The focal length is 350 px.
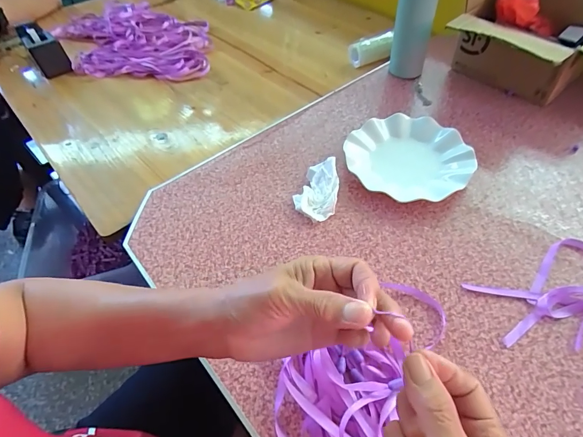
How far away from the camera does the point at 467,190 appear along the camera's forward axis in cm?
48.2

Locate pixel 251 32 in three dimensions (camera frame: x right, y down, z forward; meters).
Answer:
(-0.103, -0.487, 0.928)

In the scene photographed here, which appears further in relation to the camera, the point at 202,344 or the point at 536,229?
the point at 536,229

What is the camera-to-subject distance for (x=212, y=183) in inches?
21.15

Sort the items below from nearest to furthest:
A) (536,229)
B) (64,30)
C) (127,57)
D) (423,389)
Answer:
(423,389), (536,229), (127,57), (64,30)

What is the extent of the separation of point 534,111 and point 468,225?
11.73 inches

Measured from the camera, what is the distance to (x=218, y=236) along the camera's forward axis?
476 mm

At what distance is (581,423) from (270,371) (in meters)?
0.297

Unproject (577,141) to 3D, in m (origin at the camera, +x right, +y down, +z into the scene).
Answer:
(0.456, -0.123, 0.522)

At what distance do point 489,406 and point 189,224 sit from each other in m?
0.399

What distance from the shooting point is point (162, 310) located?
0.970 feet

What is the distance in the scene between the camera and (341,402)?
31.7cm

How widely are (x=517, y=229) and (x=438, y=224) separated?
0.099 m

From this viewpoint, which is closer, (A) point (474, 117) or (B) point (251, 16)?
(A) point (474, 117)

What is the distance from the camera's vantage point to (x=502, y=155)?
51.9cm

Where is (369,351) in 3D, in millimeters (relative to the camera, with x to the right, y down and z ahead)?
(79, 133, 345)

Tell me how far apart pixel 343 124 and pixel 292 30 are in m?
0.454

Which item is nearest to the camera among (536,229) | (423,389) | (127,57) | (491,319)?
(423,389)

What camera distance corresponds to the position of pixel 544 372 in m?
0.332

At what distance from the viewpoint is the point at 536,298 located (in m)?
0.376

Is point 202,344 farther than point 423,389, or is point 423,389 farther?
point 202,344

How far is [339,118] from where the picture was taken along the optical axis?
1.999 feet

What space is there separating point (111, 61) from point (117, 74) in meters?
0.052
